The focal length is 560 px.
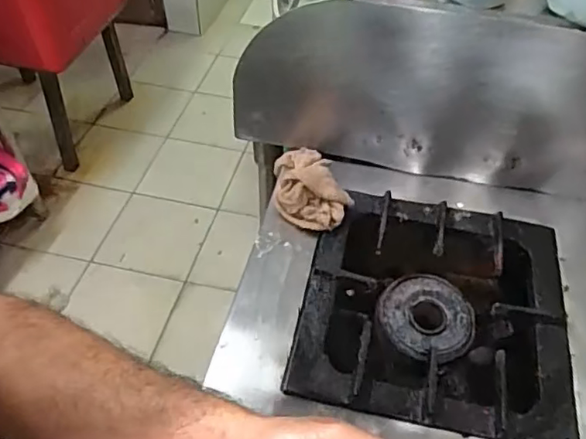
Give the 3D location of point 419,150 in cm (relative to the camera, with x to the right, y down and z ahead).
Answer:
(18.6, -10.2, 80.3)

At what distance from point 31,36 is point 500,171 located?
1.394m

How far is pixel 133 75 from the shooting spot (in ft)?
8.329

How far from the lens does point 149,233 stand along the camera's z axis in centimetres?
190.0

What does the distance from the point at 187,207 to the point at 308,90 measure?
1276mm

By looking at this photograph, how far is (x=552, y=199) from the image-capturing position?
2.643ft

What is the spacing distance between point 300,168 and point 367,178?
122 millimetres

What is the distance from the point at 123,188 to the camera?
2.028 m

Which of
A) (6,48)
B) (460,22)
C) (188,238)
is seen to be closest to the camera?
(460,22)

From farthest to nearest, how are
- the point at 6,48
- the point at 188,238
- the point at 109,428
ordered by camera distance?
the point at 188,238
the point at 6,48
the point at 109,428

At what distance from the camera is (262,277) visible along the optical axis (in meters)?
0.716

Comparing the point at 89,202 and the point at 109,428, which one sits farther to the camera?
the point at 89,202

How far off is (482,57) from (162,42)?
2284 millimetres

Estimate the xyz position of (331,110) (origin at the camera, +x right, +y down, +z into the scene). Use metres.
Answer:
(0.056, -0.157, 0.783)

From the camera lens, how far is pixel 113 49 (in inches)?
79.26

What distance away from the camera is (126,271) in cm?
178.4

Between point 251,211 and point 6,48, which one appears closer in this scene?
point 6,48

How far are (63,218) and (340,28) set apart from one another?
154.8 centimetres

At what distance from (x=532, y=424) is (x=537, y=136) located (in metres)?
0.378

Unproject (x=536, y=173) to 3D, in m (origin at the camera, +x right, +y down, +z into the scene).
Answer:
(0.351, -0.067, 0.789)

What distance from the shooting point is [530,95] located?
70.8 centimetres

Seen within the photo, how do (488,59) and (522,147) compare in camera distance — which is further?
(522,147)

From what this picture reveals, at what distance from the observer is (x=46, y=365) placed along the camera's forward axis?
347mm
